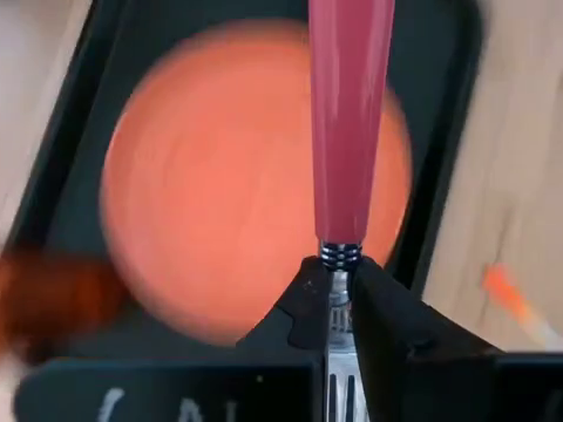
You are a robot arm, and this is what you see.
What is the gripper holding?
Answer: It is holding a fork with a pinkish-red handle.
What's the range from the camera to the spot at (384,239)? A rough figure will do.
Answer: 299 millimetres, roughly.
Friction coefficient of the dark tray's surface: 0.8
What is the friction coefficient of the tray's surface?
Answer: The friction coefficient of the tray's surface is 0.8.
Distance of the fork at (350,129) from the lens? A rough figure will do.
Answer: 81 millimetres or so.
Does the spot at (519,100) sit beyond the 700 millimetres mark from the camera?
Answer: no
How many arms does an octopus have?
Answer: Eight arms
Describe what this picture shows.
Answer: A black gripper holds a utensil with a reddish handle above a dark tray with a round plate on it, on a light wooden surface.
Range to the spot at (449,194)? A rough figure will do.
Answer: Around 318 millimetres.
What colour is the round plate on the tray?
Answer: The plate is orange.
